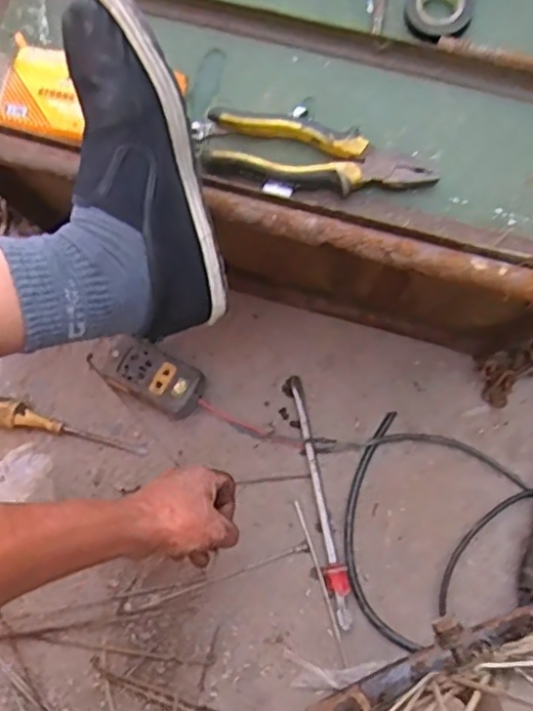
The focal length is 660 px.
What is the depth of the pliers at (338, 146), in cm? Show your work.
Opposite edges: (193, 133), (438, 178)
Physical size parallel to the image plane ≈ 20.5 cm
Size in pixels = √((438 − 193)² + (178 − 133)²) = 249 px
Distance from the camera = focal length × physical size ÷ size in pixels = 660 × 20.5 ÷ 249 = 54.3 cm
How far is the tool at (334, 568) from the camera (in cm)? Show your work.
Opposite edges: (291, 375), (347, 631)
Physical size parallel to the image plane ≈ 28.8 cm
Size in pixels = √((347 − 291)² + (631 − 375)²) = 262 px
Distance from the camera = focal length × physical size ÷ size in pixels = 660 × 28.8 ÷ 262 = 72.5 cm
